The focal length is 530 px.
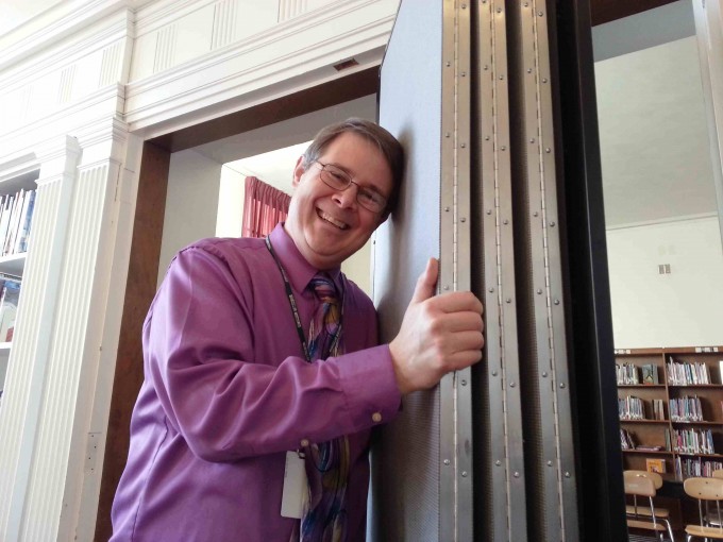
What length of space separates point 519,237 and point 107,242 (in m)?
1.84

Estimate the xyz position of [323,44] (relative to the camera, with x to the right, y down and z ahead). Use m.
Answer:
(-0.11, -0.68, 1.59)

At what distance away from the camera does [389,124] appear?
1.20m

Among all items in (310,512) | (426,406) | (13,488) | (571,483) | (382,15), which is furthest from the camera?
(13,488)

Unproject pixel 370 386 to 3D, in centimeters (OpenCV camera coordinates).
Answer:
(1, 15, 70)

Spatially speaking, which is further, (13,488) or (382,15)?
(13,488)

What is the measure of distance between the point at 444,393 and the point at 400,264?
36cm

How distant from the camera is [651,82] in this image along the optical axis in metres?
3.72

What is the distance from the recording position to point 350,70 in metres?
1.61

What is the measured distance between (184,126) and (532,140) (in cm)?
167

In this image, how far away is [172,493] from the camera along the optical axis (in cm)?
80

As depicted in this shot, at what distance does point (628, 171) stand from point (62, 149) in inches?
191

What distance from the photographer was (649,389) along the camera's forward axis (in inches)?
238

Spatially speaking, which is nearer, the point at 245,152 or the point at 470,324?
the point at 470,324

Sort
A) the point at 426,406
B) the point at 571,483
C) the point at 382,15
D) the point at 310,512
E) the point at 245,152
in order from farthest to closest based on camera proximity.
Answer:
the point at 245,152, the point at 382,15, the point at 310,512, the point at 426,406, the point at 571,483

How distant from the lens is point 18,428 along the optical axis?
2045 mm

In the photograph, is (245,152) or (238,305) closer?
(238,305)

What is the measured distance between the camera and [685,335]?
20.1 feet

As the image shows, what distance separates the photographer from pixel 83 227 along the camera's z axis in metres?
2.11

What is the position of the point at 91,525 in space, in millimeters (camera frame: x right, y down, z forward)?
(-943, 891, 1861)

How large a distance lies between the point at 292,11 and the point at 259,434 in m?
1.48

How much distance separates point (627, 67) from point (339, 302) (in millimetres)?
3418

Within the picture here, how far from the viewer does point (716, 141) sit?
927mm
